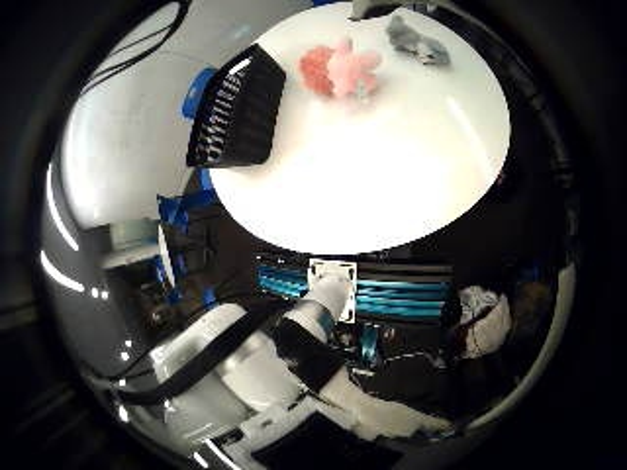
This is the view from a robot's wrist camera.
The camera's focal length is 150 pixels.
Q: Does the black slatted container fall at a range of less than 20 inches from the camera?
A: Yes
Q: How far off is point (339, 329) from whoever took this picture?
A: 23 inches
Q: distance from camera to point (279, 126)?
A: 13 inches
